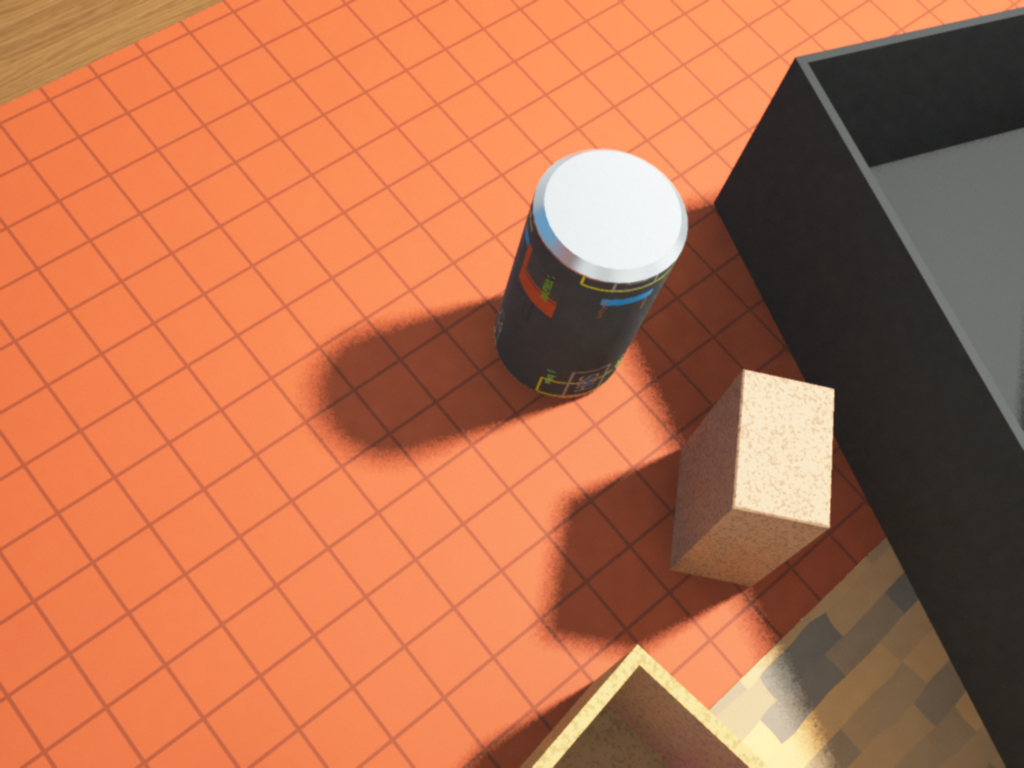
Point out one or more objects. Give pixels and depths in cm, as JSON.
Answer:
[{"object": "can", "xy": [587, 270], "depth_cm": 45.7}]

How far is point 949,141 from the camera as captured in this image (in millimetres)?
663

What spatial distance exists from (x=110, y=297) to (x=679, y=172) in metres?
0.31

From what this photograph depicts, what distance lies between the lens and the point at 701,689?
1.688ft

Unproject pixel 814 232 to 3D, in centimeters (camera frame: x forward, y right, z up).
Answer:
(54.6, 14.5, 7.3)

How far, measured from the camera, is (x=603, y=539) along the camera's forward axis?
53.7 centimetres

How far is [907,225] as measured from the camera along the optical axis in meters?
0.64

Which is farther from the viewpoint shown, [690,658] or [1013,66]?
[1013,66]

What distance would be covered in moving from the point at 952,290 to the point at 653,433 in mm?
198

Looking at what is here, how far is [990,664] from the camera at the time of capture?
51.0cm

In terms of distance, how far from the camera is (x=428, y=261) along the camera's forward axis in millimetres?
586

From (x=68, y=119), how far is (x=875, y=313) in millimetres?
416

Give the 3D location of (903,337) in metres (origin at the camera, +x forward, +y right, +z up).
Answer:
(0.504, 0.174, 0.021)

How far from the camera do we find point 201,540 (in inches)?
19.98

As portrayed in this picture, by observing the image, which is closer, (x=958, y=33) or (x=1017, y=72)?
(x=958, y=33)

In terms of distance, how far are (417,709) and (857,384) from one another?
257 mm

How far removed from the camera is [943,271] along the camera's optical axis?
2.068 ft

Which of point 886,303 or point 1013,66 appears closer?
point 886,303
